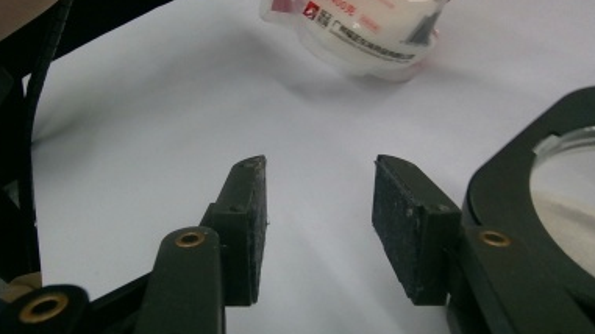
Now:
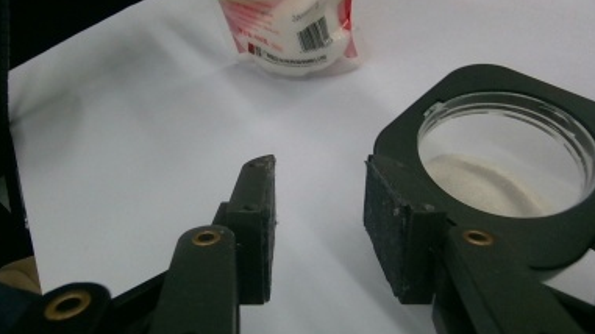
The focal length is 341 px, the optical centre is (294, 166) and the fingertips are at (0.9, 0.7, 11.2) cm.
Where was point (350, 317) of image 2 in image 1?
out of view
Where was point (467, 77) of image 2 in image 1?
[592, 102]
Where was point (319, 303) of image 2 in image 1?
out of view
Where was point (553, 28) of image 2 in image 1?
out of view
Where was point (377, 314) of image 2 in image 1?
out of view
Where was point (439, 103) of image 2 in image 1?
[555, 137]
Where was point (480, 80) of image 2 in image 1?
out of view
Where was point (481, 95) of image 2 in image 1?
out of view
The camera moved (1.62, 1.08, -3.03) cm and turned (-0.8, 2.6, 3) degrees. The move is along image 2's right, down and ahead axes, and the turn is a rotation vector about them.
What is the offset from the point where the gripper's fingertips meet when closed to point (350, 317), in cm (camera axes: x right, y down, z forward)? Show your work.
In image 1: out of view, so can't triangulate
Estimated depth ≈ 17.4 cm
Right of the camera = (x - centre x) · depth / focal length = (350 - 294) · 17.4 / 341 = 2.9 cm
Down from the camera = (y - centre y) · depth / focal length = (317 - 166) · 17.4 / 341 = 7.7 cm
Offset = (right, down, depth) - fingertips = (2.9, 7.7, 17.4) - (0.9, 0.7, 11.2) = (2.0, 7.0, 6.2) cm
Between the fingers? no
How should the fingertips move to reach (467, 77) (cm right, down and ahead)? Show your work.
In image 1: (592, 102)
Lens distortion: small
With the camera's turn undone = (592, 102) rotated by (0.8, -2.6, -3) degrees = (563, 85)
Parallax in x = 563 - 467 = 96 px
Pixels from centre = 563 - 294 = 269 px
Depth = (focal length · move right - pixels from centre · move ahead) / parallax = (341 · 1.62 - 269 · (-3.03)) / 96 = (552.42 - (-815.07)) / 96 = 1367.49 / 96 = 14.2 cm
Right of the camera = (x - centre x) · depth / focal length = (467 - 294) · 14.2 / 341 = 7.2 cm
Down from the camera = (y - centre y) · depth / focal length = (77 - 166) · 14.2 / 341 = -3.7 cm
Offset = (right, down, depth) - fingertips = (7.2, -3.7, 14.2) - (0.9, 0.7, 11.2) = (6.3, -4.4, 3.0) cm
Between the fingers? no
